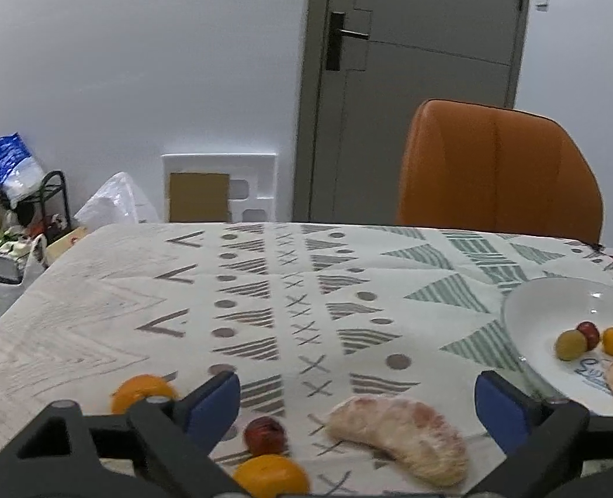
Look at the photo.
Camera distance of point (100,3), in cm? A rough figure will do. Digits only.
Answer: 139
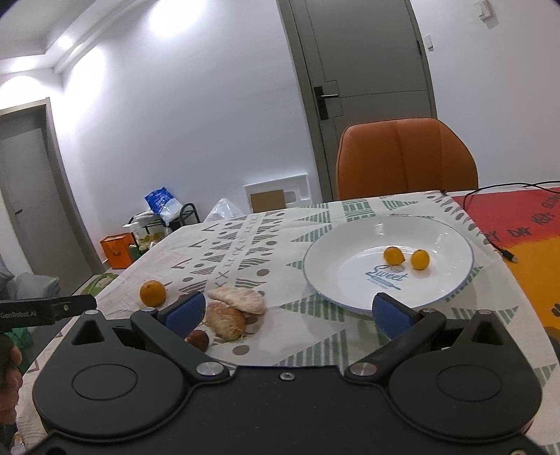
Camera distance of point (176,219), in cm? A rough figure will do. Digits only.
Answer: 193
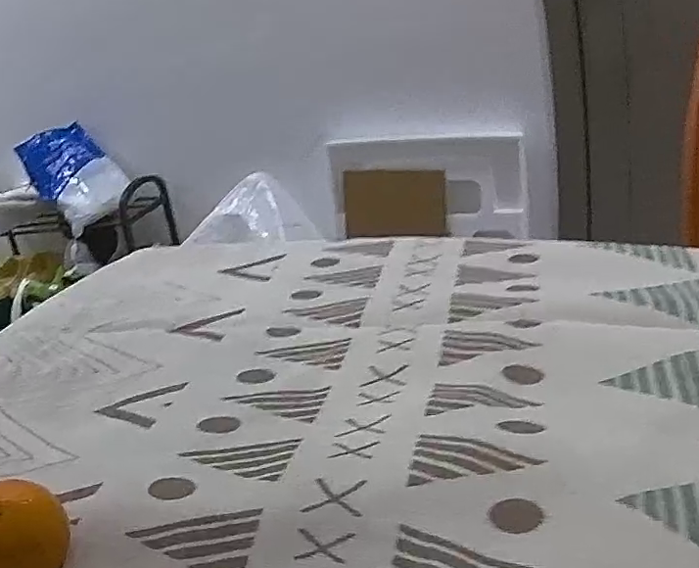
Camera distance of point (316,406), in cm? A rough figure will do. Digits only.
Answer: 32
